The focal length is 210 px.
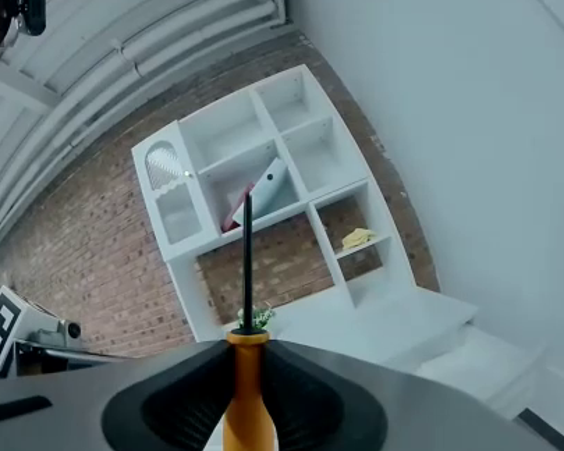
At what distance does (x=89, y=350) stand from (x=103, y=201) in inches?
50.49

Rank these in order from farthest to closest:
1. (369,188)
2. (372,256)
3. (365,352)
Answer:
(372,256) → (369,188) → (365,352)

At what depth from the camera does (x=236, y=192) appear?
3.690ft

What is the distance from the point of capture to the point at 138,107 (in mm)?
1334

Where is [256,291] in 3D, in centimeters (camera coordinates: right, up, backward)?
(-13.8, -37.6, -114.9)

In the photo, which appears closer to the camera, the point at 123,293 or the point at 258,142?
the point at 258,142

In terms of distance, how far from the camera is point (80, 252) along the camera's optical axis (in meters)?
1.230

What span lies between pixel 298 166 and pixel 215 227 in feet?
1.867

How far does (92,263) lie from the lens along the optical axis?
1.215 meters

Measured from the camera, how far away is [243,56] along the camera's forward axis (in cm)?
133.4

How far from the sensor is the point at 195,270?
1.086m

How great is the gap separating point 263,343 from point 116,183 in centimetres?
172.9

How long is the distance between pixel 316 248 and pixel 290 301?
13.01 inches

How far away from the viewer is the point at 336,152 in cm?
106.7

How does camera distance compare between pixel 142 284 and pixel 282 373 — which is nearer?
pixel 282 373

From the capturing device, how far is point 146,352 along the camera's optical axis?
1.130 metres

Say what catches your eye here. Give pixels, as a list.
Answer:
- thin black metal shaft (248, 274)

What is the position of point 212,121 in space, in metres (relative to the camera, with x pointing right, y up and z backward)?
(-0.367, 0.579, -1.059)
